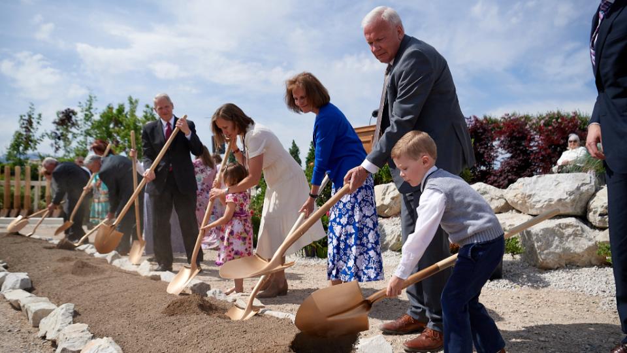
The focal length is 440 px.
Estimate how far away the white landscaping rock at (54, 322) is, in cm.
304.7
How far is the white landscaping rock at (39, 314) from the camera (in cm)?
331.6
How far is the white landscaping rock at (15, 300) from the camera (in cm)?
389.6
